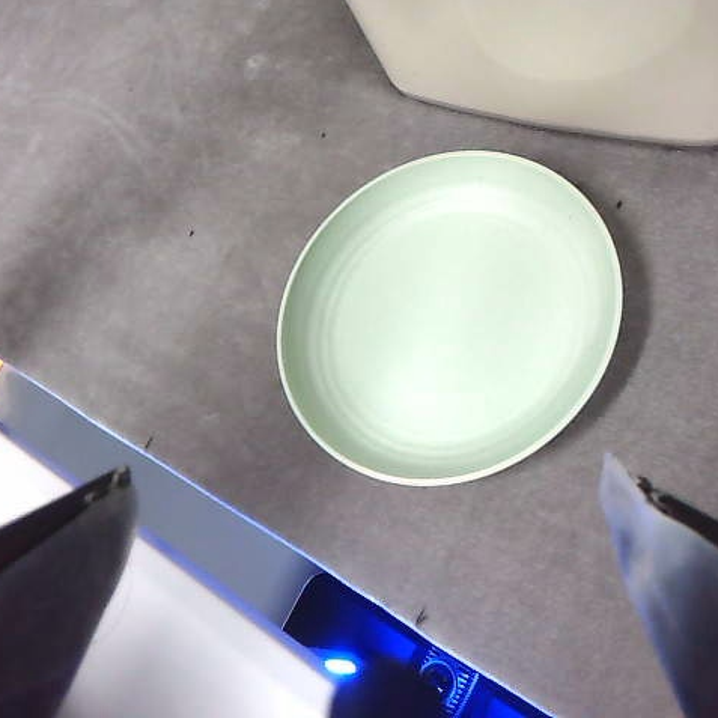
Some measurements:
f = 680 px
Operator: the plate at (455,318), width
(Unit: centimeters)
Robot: roughly 20.0 cm
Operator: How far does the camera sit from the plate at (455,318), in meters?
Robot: roughly 0.396 m
